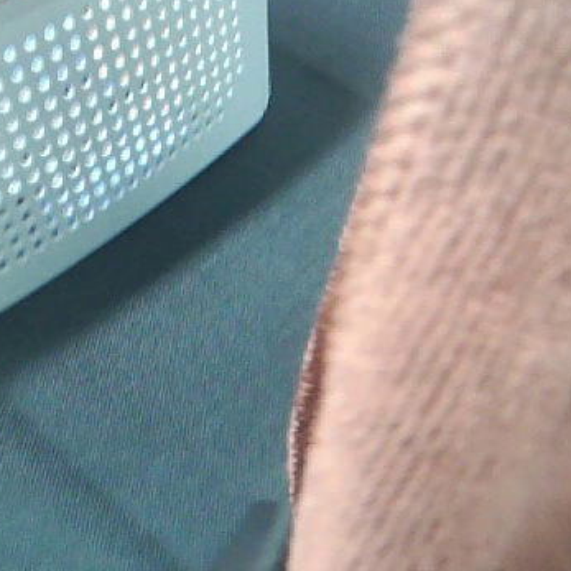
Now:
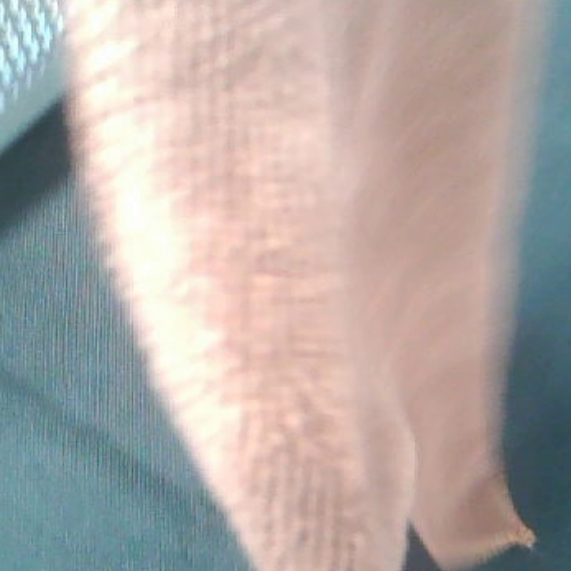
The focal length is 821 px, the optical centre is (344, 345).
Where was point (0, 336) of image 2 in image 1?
[73, 430]
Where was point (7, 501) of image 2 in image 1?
out of view
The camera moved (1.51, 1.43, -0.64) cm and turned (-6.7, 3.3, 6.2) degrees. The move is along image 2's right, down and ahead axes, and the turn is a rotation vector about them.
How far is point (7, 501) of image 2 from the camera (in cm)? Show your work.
Same point in image 1: out of view, so can't triangulate
Estimated depth ≈ 36.7 cm
